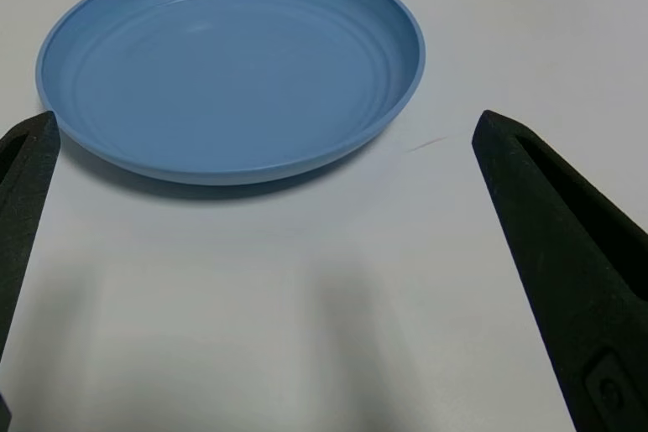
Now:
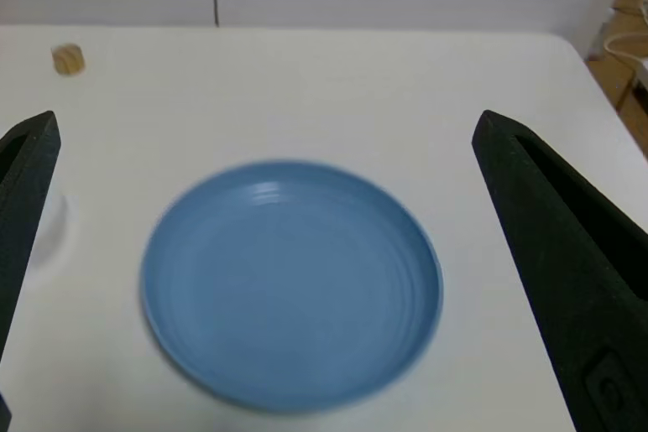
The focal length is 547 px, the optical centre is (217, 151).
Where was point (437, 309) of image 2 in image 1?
[420, 64]
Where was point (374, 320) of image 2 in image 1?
[343, 98]
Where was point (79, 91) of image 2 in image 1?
out of view
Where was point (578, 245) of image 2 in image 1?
on the gripper
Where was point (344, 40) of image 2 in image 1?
out of view
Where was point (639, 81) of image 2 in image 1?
hidden
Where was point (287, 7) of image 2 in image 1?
out of view
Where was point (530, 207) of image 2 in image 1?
on the gripper
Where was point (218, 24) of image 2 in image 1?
out of view
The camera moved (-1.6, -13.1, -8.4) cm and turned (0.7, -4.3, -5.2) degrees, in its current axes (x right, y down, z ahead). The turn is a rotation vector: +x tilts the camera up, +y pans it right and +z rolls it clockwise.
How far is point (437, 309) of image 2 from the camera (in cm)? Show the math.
Same point in image 1: (420, 64)
Lens distortion: small
Corrected for the turn = (420, 64) rotated by (-0.7, 4.3, 5.2) degrees = (475, 89)
Shift in y = 89 − 309 = -220 px
Pixels from centre = 89 − 151 = -62 px
Depth = (focal length × move down − pixels from centre × move ahead) / shift = (547 × (-13.1) − (-62) × (-8.4)) / (-220) = (-7165.7 − 520.8) / (-220) = -7686.5 / (-220) = 34.9 cm
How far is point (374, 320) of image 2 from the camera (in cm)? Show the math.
Same point in image 1: (343, 98)
Lens distortion: small
Corrected for the turn = (343, 98) rotated by (-0.7, 4.3, 5.2) degrees = (391, 117)
Shift in y = 117 − 320 = -203 px
Pixels from centre = 117 − 151 = -34 px
Depth = (focal length × move down − pixels from centre × move ahead) / shift = (547 × (-13.1) − (-34) × (-8.4)) / (-203) = (-7165.7 − 285.6) / (-203) = -7451.3 / (-203) = 36.7 cm
